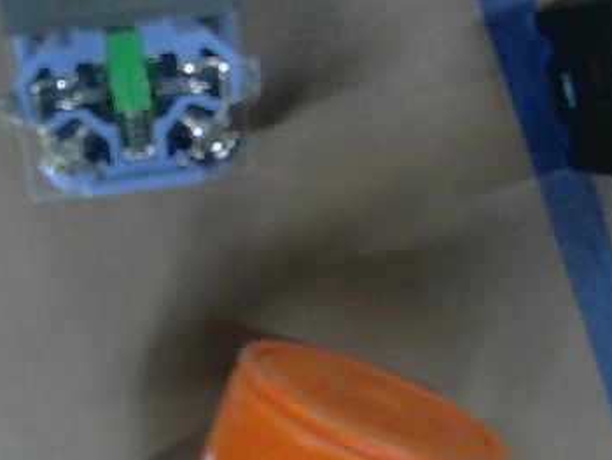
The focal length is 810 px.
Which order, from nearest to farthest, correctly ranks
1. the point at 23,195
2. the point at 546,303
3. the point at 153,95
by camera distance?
1. the point at 153,95
2. the point at 23,195
3. the point at 546,303

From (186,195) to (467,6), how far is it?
0.200 ft

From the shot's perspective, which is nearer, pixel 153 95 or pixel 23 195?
pixel 153 95

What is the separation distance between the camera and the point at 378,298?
155 millimetres

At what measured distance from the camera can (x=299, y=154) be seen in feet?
0.485

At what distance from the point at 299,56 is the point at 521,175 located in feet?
0.156

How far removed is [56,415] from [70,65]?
7.0 cm

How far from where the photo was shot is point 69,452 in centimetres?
14.9

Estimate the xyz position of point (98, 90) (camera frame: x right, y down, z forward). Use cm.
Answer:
(-3.0, -2.0, 11.4)

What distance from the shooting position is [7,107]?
0.111 m

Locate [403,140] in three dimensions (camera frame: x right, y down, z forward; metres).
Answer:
(0.018, -0.016, 0.151)

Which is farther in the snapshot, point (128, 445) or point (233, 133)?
point (128, 445)

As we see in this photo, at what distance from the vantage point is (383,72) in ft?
0.486

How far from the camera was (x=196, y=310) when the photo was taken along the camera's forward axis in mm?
149

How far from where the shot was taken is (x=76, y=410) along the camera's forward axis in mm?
148

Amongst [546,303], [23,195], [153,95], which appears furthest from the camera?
[546,303]

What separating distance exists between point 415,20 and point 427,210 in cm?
3.5

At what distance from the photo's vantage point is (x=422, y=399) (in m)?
0.138

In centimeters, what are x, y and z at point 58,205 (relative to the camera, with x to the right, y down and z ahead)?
(-4.4, -0.4, 14.2)

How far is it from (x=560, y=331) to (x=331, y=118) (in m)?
0.062

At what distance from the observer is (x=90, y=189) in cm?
11.4

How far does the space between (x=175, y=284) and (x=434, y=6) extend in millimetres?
68

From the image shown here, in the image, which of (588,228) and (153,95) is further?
(588,228)
